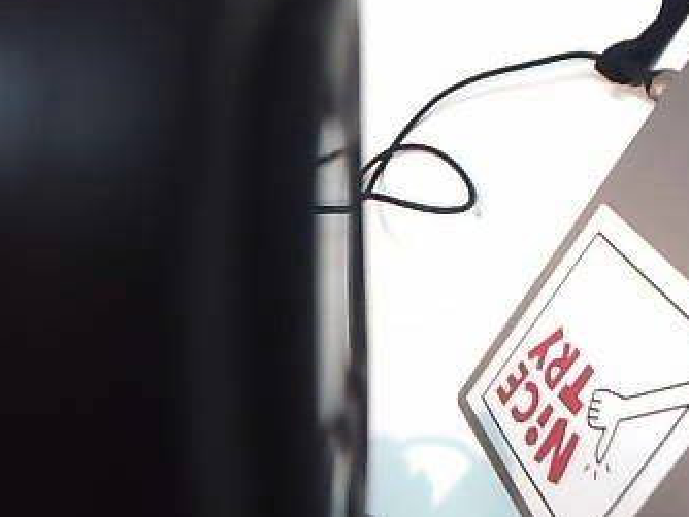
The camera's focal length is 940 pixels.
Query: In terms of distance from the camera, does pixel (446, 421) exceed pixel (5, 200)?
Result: yes
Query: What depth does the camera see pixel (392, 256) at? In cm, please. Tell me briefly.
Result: That's 48.1cm.
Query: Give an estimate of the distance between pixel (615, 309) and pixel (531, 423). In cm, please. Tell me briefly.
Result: It's about 4.9cm.
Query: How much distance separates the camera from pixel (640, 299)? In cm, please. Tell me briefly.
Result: It's 29.6cm away.
